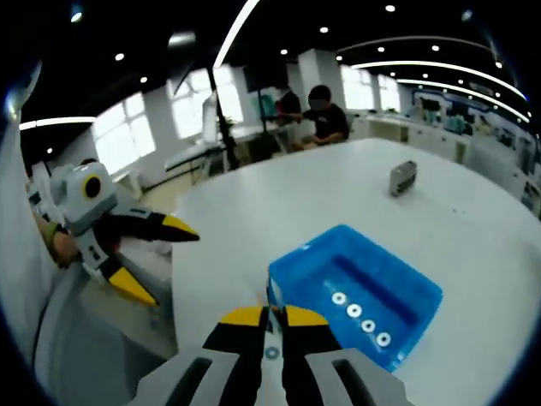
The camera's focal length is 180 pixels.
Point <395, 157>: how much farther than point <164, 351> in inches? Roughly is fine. approx. 19 inches
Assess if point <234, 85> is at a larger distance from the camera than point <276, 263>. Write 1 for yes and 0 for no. 1
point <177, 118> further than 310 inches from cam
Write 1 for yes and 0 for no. 0
